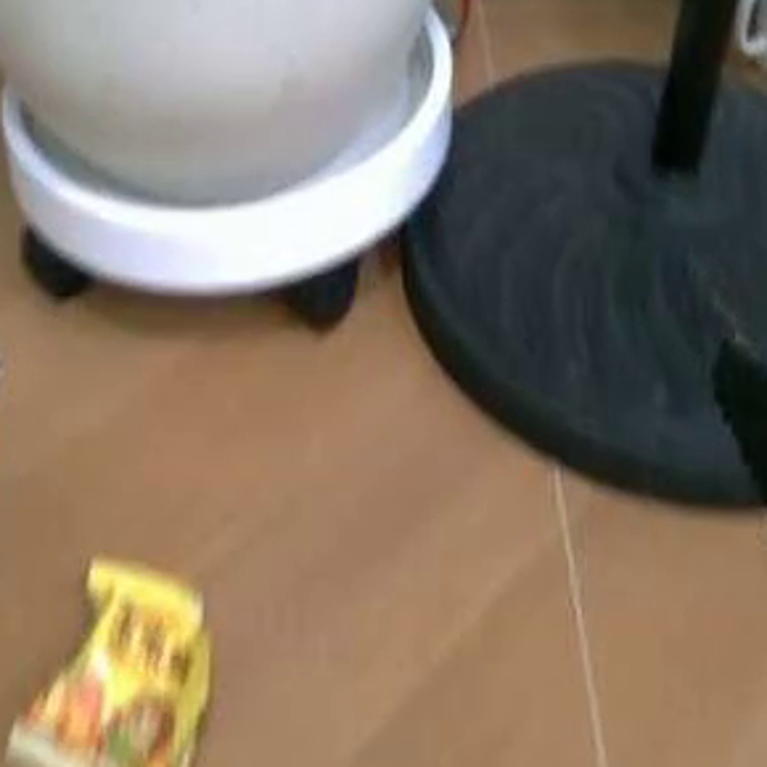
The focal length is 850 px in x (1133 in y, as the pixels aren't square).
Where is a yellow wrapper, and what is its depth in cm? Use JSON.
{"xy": [120, 699], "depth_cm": 50.0}
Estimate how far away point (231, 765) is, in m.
0.490
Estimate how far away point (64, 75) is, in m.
0.592
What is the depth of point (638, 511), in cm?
57.3
